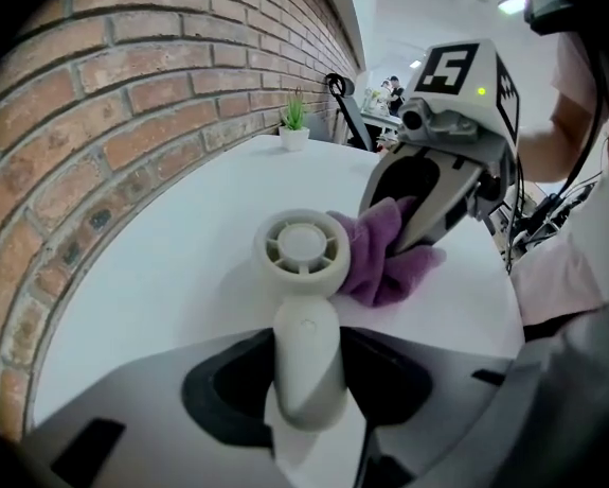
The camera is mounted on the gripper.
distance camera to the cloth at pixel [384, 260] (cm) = 11
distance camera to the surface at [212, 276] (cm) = 13
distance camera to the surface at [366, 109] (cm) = 143
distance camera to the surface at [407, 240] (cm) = 10
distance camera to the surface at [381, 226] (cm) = 11
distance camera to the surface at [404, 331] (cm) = 11
